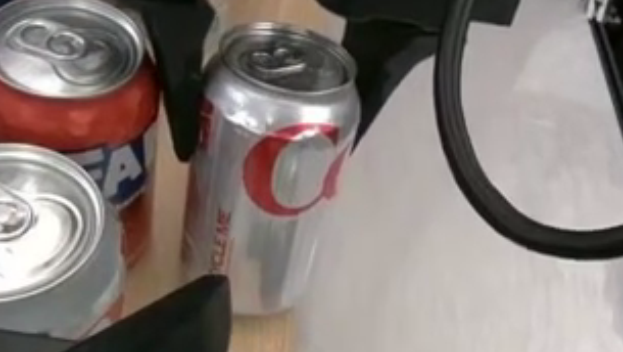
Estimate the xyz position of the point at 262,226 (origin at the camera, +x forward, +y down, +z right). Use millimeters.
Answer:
(270, 20, -19)

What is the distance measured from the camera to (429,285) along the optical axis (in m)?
0.41

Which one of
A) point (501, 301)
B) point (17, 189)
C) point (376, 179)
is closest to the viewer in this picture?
point (17, 189)

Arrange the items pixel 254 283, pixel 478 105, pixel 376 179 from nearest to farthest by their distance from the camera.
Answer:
pixel 254 283 → pixel 376 179 → pixel 478 105

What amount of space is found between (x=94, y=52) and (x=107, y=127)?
28 mm

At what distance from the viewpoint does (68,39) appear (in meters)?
0.24

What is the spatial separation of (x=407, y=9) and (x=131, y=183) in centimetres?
12.7

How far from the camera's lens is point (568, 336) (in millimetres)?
411

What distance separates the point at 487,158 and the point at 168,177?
0.817ft

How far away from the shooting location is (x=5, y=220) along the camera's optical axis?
19.4 cm

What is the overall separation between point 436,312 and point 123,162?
227 millimetres

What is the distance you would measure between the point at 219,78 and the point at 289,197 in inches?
2.05

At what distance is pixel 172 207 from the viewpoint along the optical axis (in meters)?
0.35

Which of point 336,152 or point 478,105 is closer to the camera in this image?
point 336,152

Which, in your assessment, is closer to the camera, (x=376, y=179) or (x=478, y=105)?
(x=376, y=179)

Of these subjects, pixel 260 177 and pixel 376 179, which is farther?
pixel 376 179

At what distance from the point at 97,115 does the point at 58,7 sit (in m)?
0.05

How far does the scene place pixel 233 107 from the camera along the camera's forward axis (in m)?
0.24

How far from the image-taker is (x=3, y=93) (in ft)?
0.73

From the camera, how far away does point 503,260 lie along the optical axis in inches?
17.25

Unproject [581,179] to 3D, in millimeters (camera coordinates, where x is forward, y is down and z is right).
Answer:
(508, 2, 214)

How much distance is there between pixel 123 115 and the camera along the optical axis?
240mm

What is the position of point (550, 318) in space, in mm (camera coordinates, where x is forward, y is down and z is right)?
(417, 93, 156)
